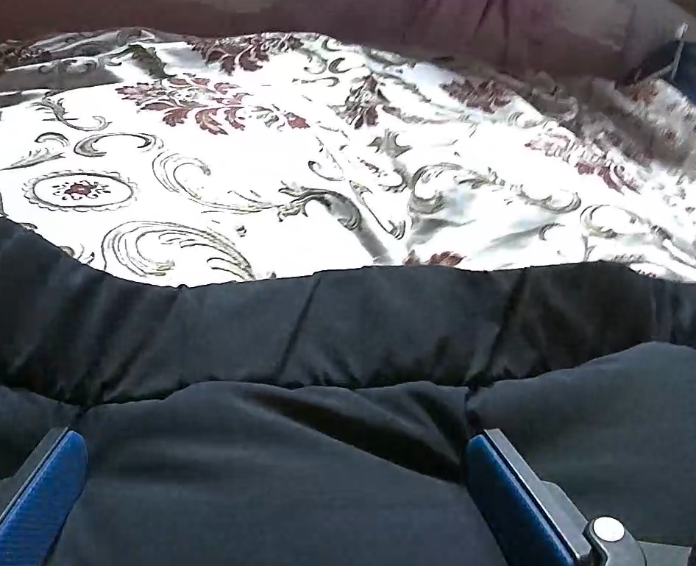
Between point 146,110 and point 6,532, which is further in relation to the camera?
point 146,110

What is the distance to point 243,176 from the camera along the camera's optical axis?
1.072 feet

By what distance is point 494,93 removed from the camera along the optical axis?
29.41 inches

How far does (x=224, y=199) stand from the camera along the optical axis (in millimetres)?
297

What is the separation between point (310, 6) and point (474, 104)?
17.90 inches

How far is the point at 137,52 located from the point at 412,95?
0.46 m

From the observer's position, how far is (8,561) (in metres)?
0.05

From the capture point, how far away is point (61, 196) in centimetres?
24.1

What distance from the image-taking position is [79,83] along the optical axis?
0.58m

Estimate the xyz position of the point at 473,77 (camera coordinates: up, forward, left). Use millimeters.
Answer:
(408, 825, -263)

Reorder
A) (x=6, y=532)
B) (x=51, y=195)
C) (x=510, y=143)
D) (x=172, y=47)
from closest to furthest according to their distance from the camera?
(x=6, y=532), (x=51, y=195), (x=510, y=143), (x=172, y=47)

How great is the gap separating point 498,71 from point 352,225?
0.78m

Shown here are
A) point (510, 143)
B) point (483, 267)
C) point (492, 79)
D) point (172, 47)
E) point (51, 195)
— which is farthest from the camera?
point (492, 79)

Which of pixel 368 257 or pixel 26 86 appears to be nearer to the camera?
pixel 368 257

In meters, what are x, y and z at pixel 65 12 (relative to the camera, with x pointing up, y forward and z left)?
(0.654, 0.774, 0.628)

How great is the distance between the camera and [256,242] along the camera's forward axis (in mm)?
274

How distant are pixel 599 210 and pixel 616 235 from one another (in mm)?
32

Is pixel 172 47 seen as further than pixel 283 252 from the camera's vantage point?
Yes

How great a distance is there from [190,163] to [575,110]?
2.640 feet

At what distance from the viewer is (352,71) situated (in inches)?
25.27

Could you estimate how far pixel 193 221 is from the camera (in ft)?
0.86

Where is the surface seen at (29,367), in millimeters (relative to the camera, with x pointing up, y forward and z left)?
(-27, 120, 103)

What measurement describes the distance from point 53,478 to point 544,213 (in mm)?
387
